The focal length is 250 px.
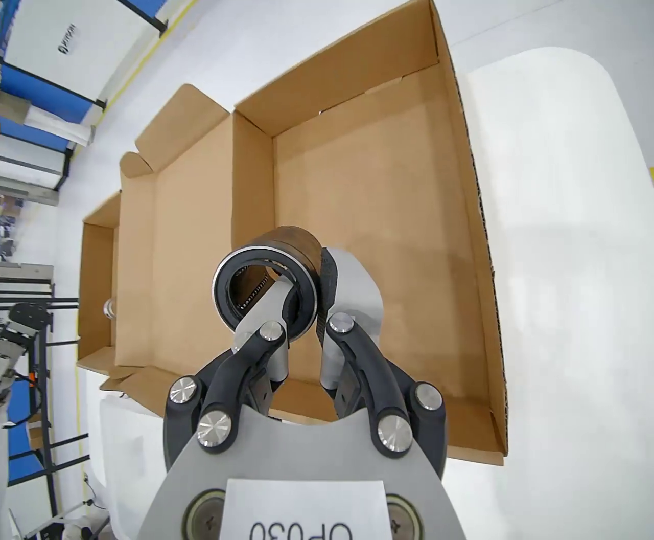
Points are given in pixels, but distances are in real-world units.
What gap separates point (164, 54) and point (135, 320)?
273.9 cm

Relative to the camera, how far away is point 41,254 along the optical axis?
10.743 ft

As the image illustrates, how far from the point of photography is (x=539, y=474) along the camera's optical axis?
0.157 meters

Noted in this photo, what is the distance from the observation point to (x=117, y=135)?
2.462m

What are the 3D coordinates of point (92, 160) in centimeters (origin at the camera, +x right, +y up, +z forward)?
(-257.2, 123.5, 281.1)

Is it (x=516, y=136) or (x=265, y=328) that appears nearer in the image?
(x=265, y=328)

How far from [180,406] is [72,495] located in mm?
3899

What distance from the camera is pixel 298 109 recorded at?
0.279 metres

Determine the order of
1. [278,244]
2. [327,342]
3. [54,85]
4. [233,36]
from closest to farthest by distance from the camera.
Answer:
[327,342], [278,244], [233,36], [54,85]

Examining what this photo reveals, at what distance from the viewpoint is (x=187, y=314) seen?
30.7 centimetres

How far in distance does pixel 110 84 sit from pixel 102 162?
0.901 metres

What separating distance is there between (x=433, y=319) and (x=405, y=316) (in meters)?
0.024

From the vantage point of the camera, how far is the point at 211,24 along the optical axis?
66.36 inches

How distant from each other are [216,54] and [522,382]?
2248mm

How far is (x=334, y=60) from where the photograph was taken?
225 mm

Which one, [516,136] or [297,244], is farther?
[516,136]

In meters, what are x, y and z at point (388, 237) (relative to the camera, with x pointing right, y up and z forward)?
(0.073, 0.026, 0.238)

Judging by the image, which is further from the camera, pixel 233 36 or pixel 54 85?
pixel 54 85

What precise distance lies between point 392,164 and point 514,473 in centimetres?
27.3

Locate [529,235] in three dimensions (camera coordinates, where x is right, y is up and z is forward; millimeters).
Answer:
(164, 22, 174)

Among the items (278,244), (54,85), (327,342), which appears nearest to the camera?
(327,342)

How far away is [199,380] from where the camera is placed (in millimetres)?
74

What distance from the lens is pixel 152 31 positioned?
215.9cm
